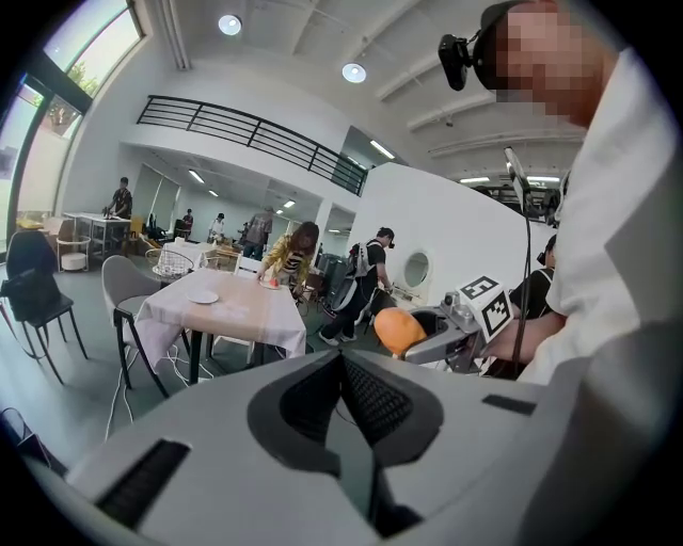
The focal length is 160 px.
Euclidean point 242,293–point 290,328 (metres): 0.42
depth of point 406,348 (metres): 0.20
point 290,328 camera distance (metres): 0.68
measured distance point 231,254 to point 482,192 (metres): 6.47
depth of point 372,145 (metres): 5.18
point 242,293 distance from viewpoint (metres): 0.86
